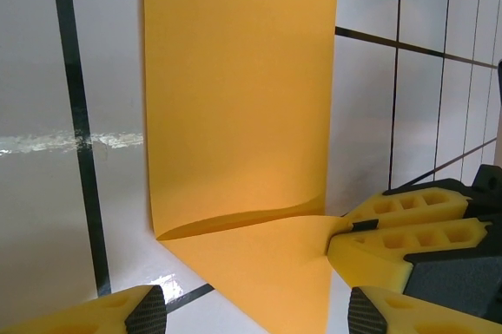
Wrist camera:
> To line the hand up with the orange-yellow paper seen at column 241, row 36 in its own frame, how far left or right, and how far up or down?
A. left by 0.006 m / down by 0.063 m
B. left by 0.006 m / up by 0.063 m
B. left by 0.006 m / up by 0.063 m
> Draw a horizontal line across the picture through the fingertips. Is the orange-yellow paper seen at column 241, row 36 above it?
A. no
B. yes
B. yes
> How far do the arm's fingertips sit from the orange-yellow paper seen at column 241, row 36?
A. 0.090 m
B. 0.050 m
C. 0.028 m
A. 0.090 m
